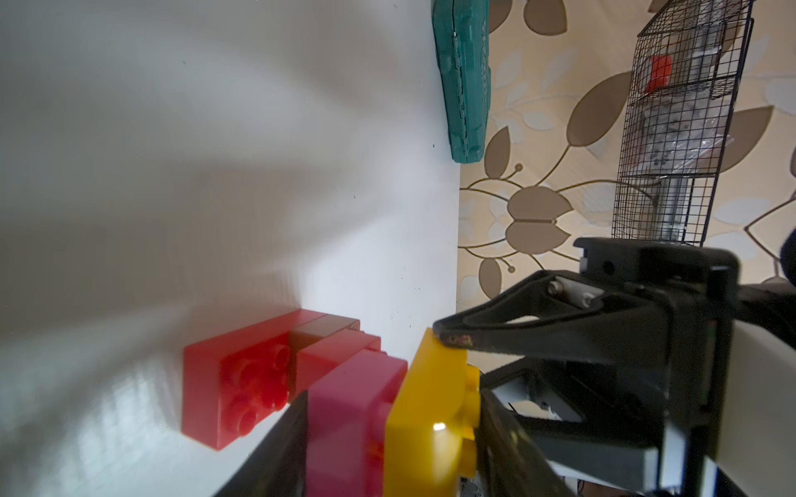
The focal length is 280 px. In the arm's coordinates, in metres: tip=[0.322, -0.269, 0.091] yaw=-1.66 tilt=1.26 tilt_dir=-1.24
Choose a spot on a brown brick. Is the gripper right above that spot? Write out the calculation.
Brown brick: pixel (323, 329)
Going straight down, the gripper lands at: (297, 382)
Error right in the picture ~ 0.022 m
Error up in the picture ~ 0.012 m
Picture right, in the arm's axes = (cos(yaw), sin(yaw)) = (cos(-1.66), sin(-1.66)) = (-0.089, -0.996)
Picture up, in the arm's axes = (-sin(yaw), cos(yaw)) = (0.996, -0.089)
Move = error right * picture right + error up * picture up = 0.022 * (-0.089, -0.996) + 0.012 * (0.996, -0.089) = (0.010, -0.023) m
Goal = tip + move = (0.322, -0.269) + (0.010, -0.023) = (0.332, -0.292) m
Distance to move = sqrt(0.010**2 + (-0.023)**2) = 0.025 m
Lined up (within 0.02 m)? 0.025 >= 0.02, so no
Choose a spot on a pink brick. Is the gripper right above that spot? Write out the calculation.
Pink brick: pixel (345, 426)
Going straight down, the gripper lands at: (297, 382)
Error right in the picture ~ -0.022 m (as if seen from straight overhead; perspective puts the point's pixel right of the landing spot)
Error up in the picture ~ 0.005 m (as if seen from straight overhead; perspective puts the point's pixel below the landing spot)
Picture right, in the arm's axes = (cos(yaw), sin(yaw)) = (cos(-1.66), sin(-1.66)) = (-0.089, -0.996)
Picture up, in the arm's axes = (-sin(yaw), cos(yaw)) = (0.996, -0.089)
Move = error right * picture right + error up * picture up = -0.022 * (-0.089, -0.996) + 0.005 * (0.996, -0.089) = (0.007, 0.021) m
Goal = tip + move = (0.322, -0.269) + (0.007, 0.021) = (0.329, -0.248) m
Distance to move = sqrt(0.007**2 + 0.021**2) = 0.022 m
Lined up (within 0.02 m)? 0.022 >= 0.02, so no
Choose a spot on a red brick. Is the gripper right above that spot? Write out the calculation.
Red brick: pixel (232, 379)
Going straight down, the gripper lands at: (297, 382)
Error right in the picture ~ -0.016 m
Error up in the picture ~ 0.007 m
Picture right, in the arm's axes = (cos(yaw), sin(yaw)) = (cos(-1.66), sin(-1.66)) = (-0.089, -0.996)
Picture up, in the arm's axes = (-sin(yaw), cos(yaw)) = (0.996, -0.089)
Move = error right * picture right + error up * picture up = -0.016 * (-0.089, -0.996) + 0.007 * (0.996, -0.089) = (0.008, 0.015) m
Goal = tip + move = (0.322, -0.269) + (0.008, 0.015) = (0.330, -0.254) m
Distance to move = sqrt(0.008**2 + 0.015**2) = 0.017 m
Lined up (within 0.02 m)? 0.017 < 0.02, so yes
